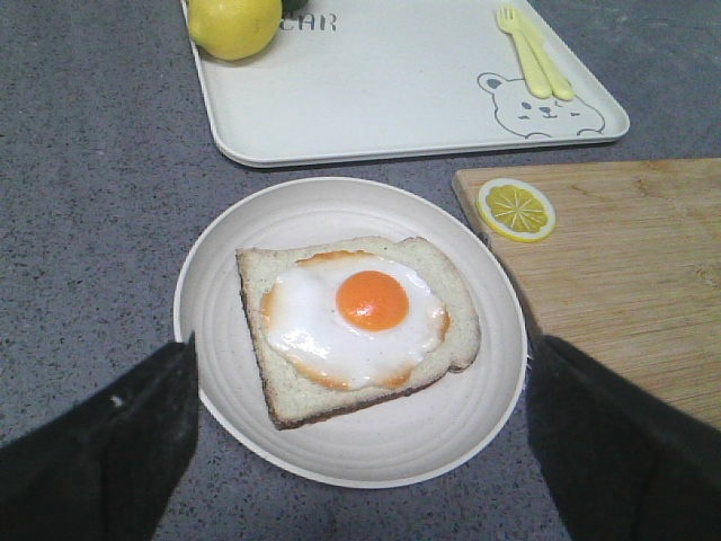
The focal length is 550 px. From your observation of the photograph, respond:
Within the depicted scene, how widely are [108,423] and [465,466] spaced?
25.3cm

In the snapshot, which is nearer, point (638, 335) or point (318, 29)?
point (638, 335)

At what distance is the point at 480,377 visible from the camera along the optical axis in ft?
1.063

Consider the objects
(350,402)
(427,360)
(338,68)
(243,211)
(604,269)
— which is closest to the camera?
(350,402)

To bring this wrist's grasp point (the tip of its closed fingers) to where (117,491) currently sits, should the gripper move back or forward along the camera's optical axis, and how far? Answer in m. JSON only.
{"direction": "back", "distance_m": 0.036}

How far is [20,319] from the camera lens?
0.296 metres

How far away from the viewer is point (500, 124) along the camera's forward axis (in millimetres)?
502

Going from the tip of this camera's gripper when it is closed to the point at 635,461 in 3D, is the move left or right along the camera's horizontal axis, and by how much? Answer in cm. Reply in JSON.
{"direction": "right", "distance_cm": 3.7}

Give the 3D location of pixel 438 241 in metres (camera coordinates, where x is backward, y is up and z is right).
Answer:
(-0.369, 0.004, 0.051)

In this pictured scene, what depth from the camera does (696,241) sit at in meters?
0.443

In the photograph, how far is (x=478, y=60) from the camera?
557 millimetres

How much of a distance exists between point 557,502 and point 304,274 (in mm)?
229

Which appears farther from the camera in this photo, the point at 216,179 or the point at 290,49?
the point at 290,49

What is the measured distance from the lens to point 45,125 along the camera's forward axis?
0.382 meters

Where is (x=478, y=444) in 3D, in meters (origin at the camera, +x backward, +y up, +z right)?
(-0.278, -0.098, 0.058)

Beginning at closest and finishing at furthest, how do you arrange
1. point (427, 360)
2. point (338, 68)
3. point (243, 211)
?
1. point (427, 360)
2. point (243, 211)
3. point (338, 68)

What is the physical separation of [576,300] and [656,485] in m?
0.324

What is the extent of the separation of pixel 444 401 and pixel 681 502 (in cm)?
25.4

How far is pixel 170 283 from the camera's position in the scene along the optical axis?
1.077 ft

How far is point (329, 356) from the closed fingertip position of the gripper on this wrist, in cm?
17.9

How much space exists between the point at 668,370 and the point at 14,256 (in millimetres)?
400

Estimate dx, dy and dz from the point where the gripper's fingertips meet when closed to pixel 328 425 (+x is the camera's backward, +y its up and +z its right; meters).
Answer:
(-0.176, -0.060, -0.017)

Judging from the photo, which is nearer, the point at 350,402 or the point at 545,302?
the point at 350,402

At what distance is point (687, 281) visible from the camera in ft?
1.353

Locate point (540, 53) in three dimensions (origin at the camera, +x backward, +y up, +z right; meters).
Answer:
(-0.583, 0.202, 0.186)

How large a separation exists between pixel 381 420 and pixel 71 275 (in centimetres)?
19.2

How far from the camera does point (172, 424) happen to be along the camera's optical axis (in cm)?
10.0
